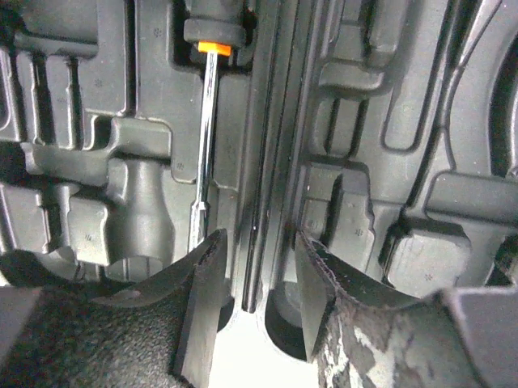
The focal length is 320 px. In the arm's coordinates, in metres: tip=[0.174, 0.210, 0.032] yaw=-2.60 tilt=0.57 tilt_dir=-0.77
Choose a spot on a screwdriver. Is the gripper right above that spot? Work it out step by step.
Screwdriver: pixel (213, 27)
Going straight down, the gripper lands at: (260, 237)
Gap right in the image ~ -0.013 m
Gap up in the image ~ 0.086 m
Image right, in the arm's axes = (cos(yaw), sin(yaw)) = (cos(-2.60), sin(-2.60)) = (-0.857, -0.516)
Image up, in the arm's axes = (-sin(yaw), cos(yaw)) = (0.516, -0.857)
Move = gap right * image right + gap up * image up = -0.013 * (-0.857, -0.516) + 0.086 * (0.516, -0.857) = (0.056, -0.067) m
Target = tip + move = (0.174, 0.210) + (0.056, -0.067) = (0.230, 0.143) m
Length of the move = sqrt(0.056**2 + (-0.067)**2) = 0.087 m
Lined up (within 0.02 m)? 0.087 >= 0.02, so no
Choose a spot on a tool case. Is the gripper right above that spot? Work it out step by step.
Tool case: pixel (366, 128)
Going straight down, the gripper lands at: (260, 237)
Gap right in the image ~ 0.043 m
Gap up in the image ~ 0.051 m
Image right, in the arm's axes = (cos(yaw), sin(yaw)) = (cos(-2.60), sin(-2.60)) = (-0.857, -0.516)
Image up, in the arm's axes = (-sin(yaw), cos(yaw)) = (0.516, -0.857)
Move = gap right * image right + gap up * image up = 0.043 * (-0.857, -0.516) + 0.051 * (0.516, -0.857) = (-0.011, -0.066) m
Target = tip + move = (0.174, 0.210) + (-0.011, -0.066) = (0.163, 0.144) m
Length of the move = sqrt((-0.011)**2 + (-0.066)**2) = 0.067 m
Lined up (within 0.02 m)? 0.067 >= 0.02, so no
